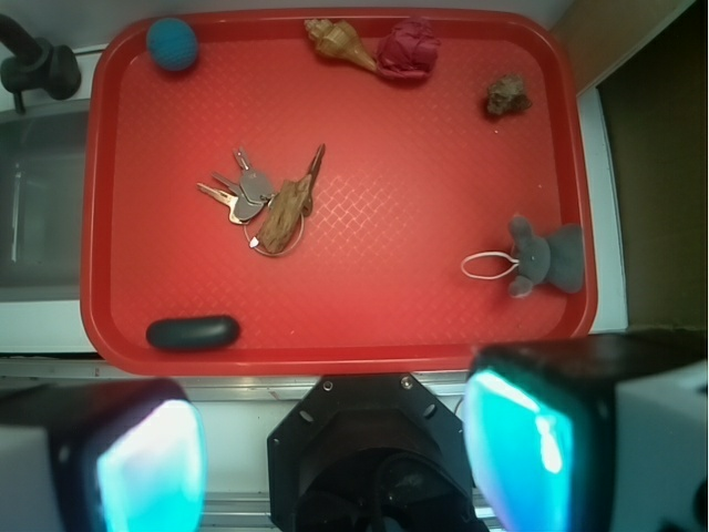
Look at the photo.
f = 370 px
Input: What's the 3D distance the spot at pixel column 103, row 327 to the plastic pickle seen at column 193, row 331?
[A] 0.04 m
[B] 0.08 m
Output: B
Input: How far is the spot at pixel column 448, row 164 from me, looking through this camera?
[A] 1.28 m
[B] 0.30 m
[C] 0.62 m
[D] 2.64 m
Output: B
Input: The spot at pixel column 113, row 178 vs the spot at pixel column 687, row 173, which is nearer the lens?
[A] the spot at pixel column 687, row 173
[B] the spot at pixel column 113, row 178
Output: A
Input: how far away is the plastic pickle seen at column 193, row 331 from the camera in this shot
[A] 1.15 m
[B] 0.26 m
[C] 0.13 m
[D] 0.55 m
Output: B
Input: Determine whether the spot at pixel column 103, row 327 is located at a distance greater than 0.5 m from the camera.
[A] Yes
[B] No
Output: B
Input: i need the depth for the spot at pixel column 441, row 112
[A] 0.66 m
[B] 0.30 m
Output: B
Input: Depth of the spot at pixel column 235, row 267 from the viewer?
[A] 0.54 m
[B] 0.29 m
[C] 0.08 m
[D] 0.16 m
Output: B
